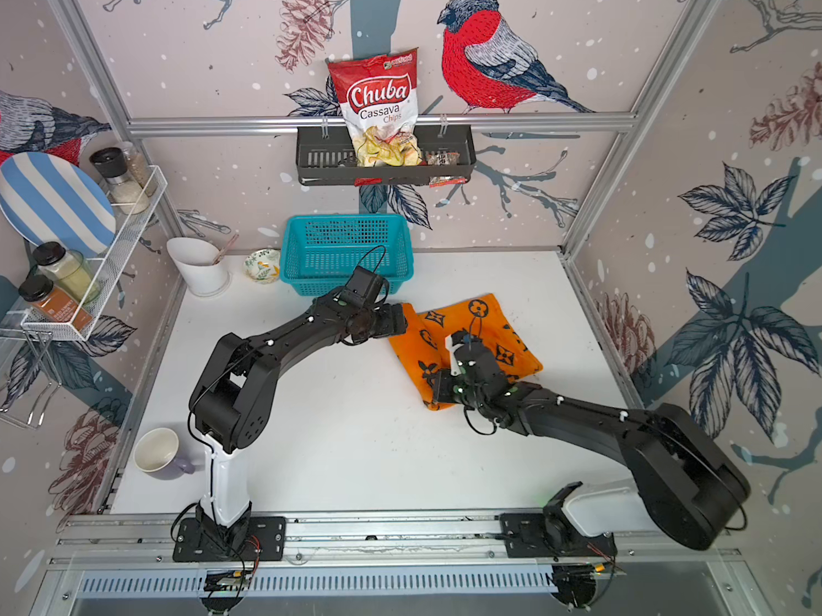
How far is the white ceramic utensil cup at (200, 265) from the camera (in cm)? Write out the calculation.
Edge pixels: (186, 237), (215, 293)
Real size ≈ 16.6 cm
Size in pixels = √((215 − 186)² + (293 − 237)²) = 63 px
Focal length ≈ 400 px
Distance from the camera = focal length × real size / size in pixels = 400 × 16.6 / 63 = 105.4 cm
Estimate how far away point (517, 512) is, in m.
0.77
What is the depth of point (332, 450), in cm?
86.1
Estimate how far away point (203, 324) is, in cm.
108.2
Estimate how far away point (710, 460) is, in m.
0.45
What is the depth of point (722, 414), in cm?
76.4
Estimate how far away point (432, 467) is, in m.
0.85
